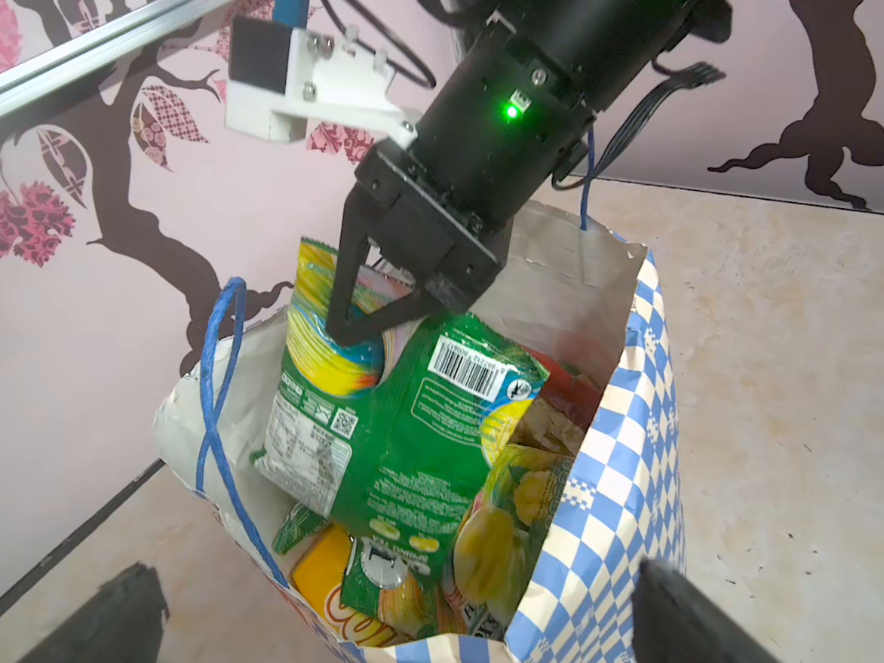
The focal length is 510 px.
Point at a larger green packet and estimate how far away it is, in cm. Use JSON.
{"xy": [384, 442], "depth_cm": 27.3}
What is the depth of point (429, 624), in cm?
30.9
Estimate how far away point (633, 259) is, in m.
0.281
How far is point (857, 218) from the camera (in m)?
0.586
